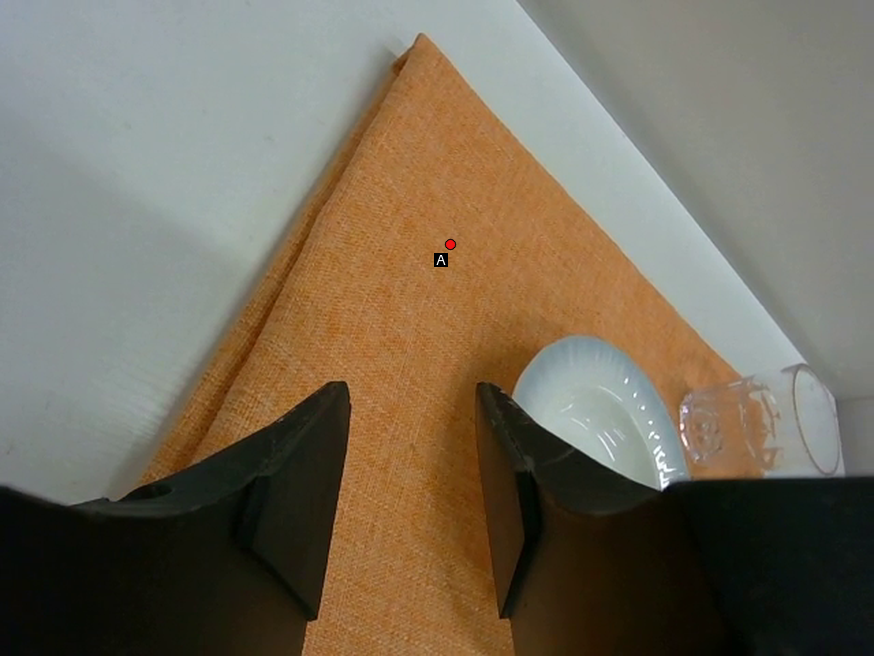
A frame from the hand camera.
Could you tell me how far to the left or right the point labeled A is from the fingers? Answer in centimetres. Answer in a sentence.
The arm's lateral step to align the jaws with the point labeled A is 1.2 cm right.
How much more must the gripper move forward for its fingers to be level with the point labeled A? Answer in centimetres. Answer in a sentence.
Ignoring sideways offset, the point labeled A is ahead of the fingertips along the tool axis by 14.9 cm.
